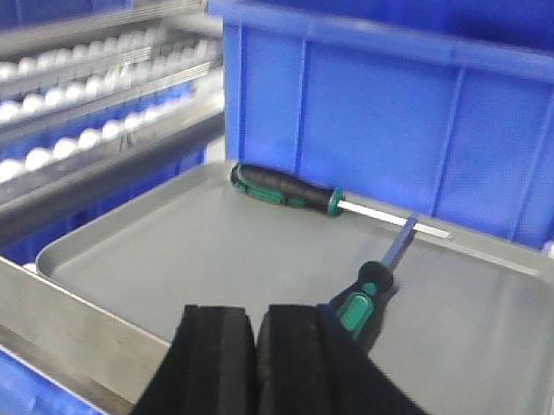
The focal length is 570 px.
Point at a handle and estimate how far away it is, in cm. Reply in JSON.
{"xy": [270, 184], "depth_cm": 53.5}
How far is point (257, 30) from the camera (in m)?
0.52
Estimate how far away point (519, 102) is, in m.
0.42
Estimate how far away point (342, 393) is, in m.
0.09
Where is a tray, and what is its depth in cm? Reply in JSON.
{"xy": [471, 340], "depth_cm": 38.5}
